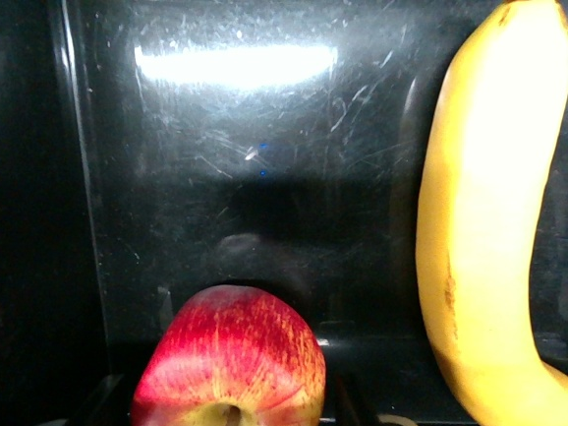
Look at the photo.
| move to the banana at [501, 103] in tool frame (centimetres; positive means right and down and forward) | [8.7, -10.8, -3.7] |
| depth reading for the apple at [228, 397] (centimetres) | 11.4 |
